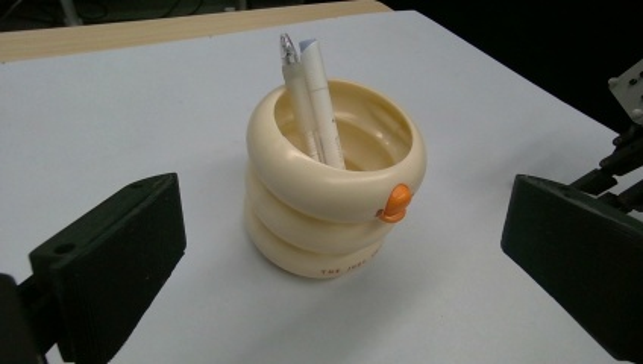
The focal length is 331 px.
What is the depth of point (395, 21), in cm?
54.7
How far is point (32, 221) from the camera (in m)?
0.209
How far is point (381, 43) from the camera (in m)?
0.483
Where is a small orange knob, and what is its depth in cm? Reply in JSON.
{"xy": [395, 203], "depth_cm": 16.1}
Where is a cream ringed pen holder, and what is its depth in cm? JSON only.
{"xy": [334, 182], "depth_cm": 15.4}
